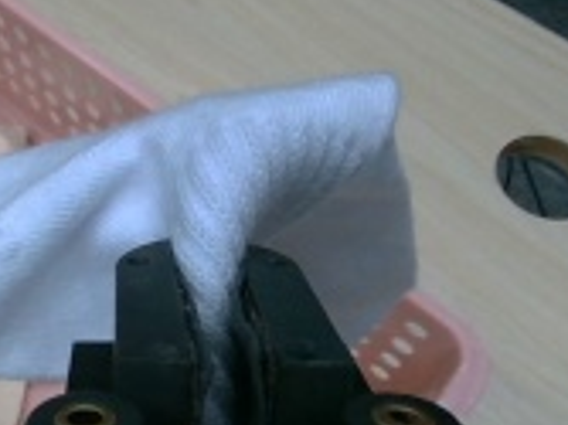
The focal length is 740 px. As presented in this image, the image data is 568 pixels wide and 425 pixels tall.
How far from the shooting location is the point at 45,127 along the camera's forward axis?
37.2 cm

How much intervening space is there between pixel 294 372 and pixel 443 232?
1.024ft

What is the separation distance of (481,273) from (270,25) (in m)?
0.178

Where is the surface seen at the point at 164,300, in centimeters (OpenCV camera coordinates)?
(-1.5, 1.1, 8.8)

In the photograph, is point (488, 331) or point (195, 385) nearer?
point (195, 385)

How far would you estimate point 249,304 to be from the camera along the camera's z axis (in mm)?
91

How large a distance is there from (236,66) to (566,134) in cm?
17.3

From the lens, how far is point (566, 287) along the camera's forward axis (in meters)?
0.373

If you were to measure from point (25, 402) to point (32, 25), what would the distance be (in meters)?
0.164

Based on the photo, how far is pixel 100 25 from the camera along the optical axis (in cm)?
41.9

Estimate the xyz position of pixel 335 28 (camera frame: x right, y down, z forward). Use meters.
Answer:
(0.026, -0.102, 0.435)

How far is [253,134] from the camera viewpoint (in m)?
0.113

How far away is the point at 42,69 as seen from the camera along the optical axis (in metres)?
0.331

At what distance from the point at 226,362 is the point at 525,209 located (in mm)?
328

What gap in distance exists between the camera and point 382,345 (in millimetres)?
298

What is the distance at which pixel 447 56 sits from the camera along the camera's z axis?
43.4cm

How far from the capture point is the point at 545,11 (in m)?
1.341

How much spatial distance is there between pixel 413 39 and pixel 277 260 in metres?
0.353

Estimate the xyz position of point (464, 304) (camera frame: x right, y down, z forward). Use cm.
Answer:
(8.0, 4.3, 36.2)
